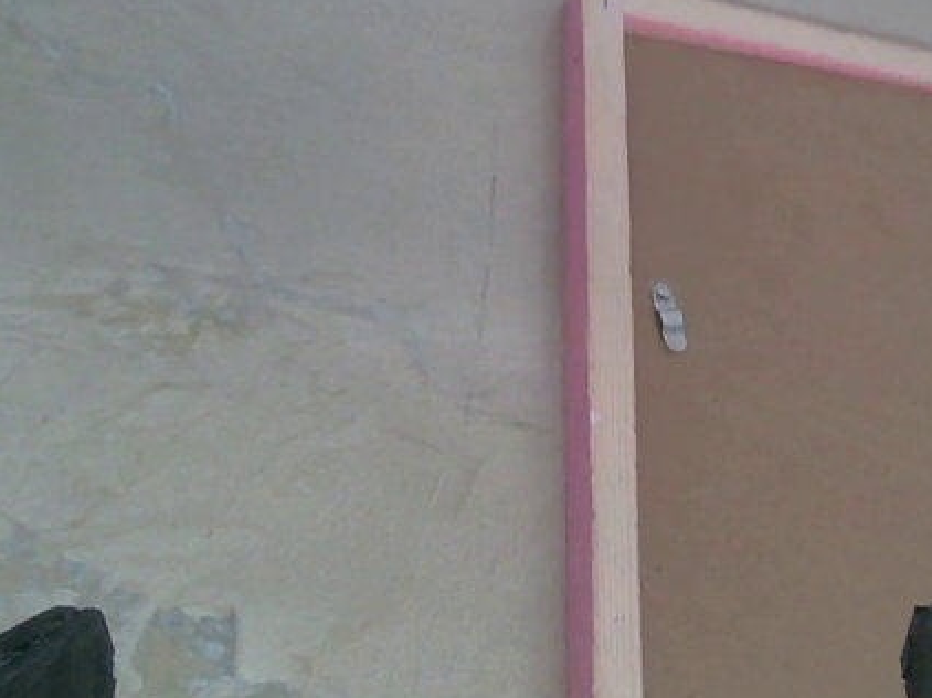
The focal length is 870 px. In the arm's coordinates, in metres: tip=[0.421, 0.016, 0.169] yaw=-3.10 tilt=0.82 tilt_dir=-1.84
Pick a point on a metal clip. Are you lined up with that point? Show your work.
Metal clip: at (672, 321)
Spot straight below the gripper: (335, 647)
Offset right in the picture ≈ 0.108 m
Offset up in the picture ≈ 0.104 m
Picture right, in the arm's axes = (cos(yaw), sin(yaw)) = (cos(-3.10), sin(-3.10)) = (-0.999, -0.042)
Picture up, in the arm's axes = (-sin(yaw), cos(yaw)) = (0.042, -0.999)
Move = offset right × picture right + offset up × picture up = 0.108 × (-0.999, -0.042) + 0.104 × (0.042, -0.999) = (-0.104, -0.108) m
New position = tip + move = (0.421, 0.016) + (-0.104, -0.108) = (0.317, -0.092) m
Distance to move = √((-0.104)² + (-0.108)²) = 0.150 m
Lined up (within 0.02 m)? 0.150 ≥ 0.02, so no
